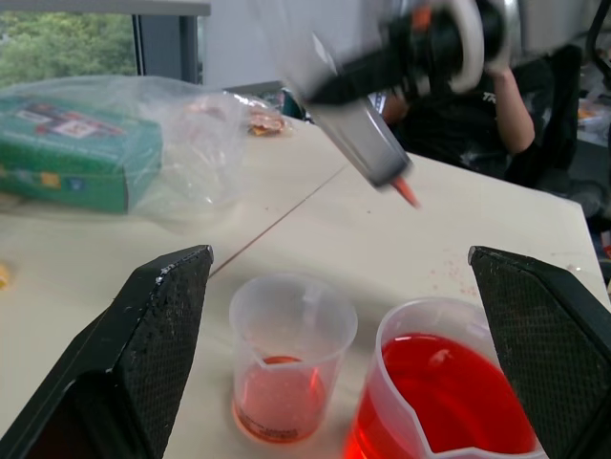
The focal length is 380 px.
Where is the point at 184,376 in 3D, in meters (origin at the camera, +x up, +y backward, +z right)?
(-0.031, -0.079, -0.025)

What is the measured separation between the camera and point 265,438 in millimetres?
233

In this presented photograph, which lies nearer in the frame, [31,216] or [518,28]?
[518,28]

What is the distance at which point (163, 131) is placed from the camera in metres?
0.479

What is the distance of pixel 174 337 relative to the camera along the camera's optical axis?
7.5 centimetres

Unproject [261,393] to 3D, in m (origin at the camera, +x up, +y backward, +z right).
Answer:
(-0.095, -0.217, -0.024)

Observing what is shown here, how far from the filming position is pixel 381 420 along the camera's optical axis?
173 millimetres

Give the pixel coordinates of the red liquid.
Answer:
[449,392]

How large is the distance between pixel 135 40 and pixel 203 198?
833mm

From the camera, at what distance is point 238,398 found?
237 mm

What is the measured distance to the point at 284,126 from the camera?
71.3cm

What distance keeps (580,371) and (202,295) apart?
78 mm

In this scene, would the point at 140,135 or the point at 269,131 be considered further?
the point at 269,131

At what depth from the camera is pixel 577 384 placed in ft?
0.205

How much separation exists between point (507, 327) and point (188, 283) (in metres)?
0.071

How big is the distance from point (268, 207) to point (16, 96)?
1.041ft

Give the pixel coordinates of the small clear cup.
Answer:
(291, 354)

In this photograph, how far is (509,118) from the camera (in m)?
1.012

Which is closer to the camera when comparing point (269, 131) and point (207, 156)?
point (207, 156)
